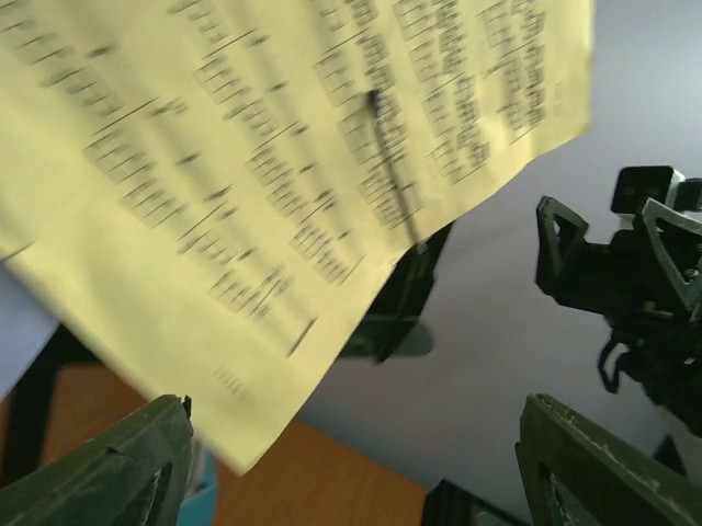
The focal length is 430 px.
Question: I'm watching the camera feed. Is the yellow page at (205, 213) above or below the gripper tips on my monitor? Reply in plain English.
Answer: The yellow page at (205, 213) appears above the gripper tips in the camera image.

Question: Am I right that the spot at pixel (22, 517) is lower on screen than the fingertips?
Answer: Yes.

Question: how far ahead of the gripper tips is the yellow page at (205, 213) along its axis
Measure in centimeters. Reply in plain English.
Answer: Along the tool axis, the yellow page at (205, 213) sits beyond the tool tip by 8.8 cm.

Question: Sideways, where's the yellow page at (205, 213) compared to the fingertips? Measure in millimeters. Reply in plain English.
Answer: The left-right offset of the yellow page at (205, 213) with respect to the end effector is 58 mm left.

